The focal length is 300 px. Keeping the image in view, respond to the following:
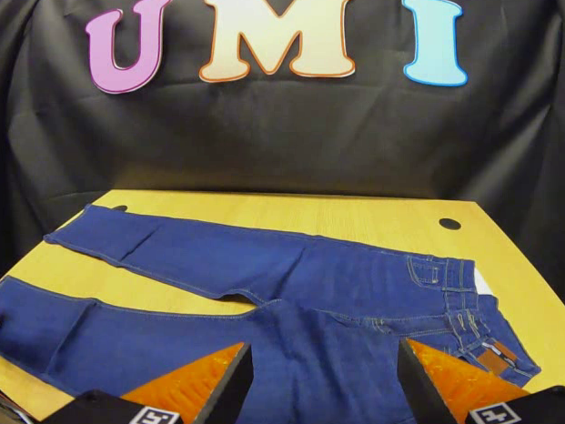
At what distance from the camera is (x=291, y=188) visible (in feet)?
2.301

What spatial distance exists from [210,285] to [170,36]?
0.602m

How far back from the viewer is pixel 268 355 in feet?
0.989

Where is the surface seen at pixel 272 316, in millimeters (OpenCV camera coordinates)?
(-16, 147, 344)

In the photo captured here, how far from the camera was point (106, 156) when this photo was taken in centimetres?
66.7

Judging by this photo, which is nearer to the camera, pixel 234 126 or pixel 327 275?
pixel 327 275

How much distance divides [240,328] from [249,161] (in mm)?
444

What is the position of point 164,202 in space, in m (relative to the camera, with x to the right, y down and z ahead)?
(-0.298, -0.028, 0.689)

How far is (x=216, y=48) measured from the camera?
529mm

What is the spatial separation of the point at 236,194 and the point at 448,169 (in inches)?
21.35

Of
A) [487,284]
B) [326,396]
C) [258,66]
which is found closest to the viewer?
[326,396]

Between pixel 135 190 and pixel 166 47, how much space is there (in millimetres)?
435

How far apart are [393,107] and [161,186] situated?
1.992 feet

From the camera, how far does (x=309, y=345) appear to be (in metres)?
0.307

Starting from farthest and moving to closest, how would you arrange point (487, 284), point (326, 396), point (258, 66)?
point (258, 66)
point (487, 284)
point (326, 396)

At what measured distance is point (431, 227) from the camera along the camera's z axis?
570 mm

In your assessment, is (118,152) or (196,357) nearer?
(196,357)

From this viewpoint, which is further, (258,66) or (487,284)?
(258,66)

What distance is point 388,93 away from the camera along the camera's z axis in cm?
56.4

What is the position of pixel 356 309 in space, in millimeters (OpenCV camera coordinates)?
(96, 150, 363)

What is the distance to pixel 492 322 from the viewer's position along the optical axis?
0.308 meters

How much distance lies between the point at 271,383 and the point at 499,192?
31.52 inches

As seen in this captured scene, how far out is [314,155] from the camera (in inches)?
25.57
